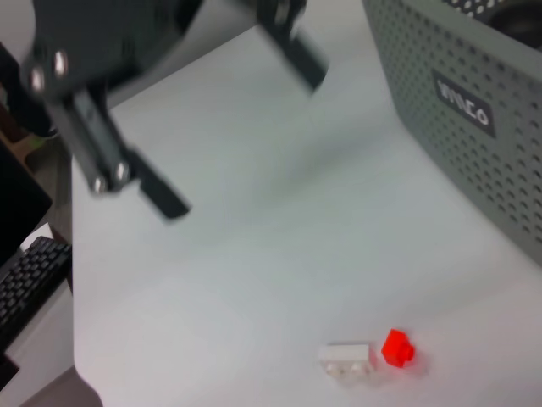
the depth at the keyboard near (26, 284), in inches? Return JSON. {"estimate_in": 32.1}
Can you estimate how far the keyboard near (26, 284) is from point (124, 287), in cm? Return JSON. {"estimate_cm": 45.6}
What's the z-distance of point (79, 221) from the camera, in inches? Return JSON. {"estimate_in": 21.3}
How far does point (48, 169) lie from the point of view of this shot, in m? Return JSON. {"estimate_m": 2.319}
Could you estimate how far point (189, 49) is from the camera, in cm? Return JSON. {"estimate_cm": 71.4}
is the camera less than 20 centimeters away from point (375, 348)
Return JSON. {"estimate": false}
